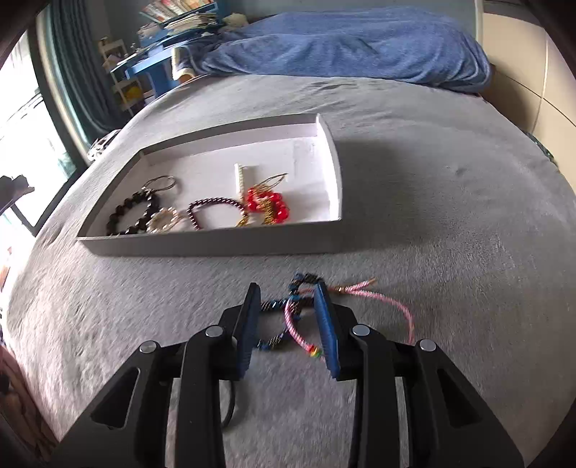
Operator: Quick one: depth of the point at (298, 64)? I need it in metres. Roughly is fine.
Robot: Close to 0.67 m.
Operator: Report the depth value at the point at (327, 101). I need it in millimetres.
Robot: Around 394 mm.
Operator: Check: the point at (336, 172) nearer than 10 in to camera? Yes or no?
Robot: Yes
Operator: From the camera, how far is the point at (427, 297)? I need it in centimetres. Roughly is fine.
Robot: 13 cm from the camera.
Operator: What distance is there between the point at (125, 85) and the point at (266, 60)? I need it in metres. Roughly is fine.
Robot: Somewhere around 1.68 m.
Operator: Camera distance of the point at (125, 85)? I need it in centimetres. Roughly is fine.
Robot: It's about 128 cm away.
